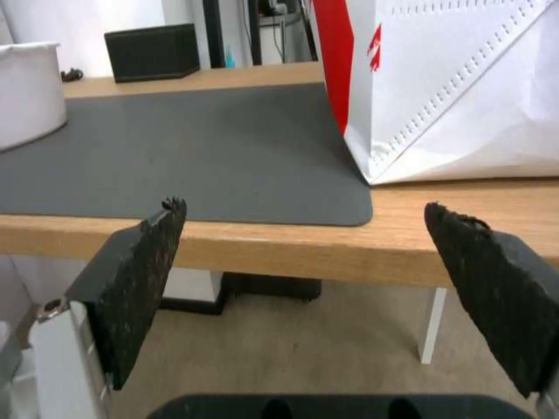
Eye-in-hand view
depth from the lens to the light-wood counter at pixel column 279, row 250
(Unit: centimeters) Approximately 20.2 cm.
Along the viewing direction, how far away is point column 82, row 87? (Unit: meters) Point column 82, row 87 sits about 0.767 m away.
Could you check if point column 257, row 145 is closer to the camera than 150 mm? nope
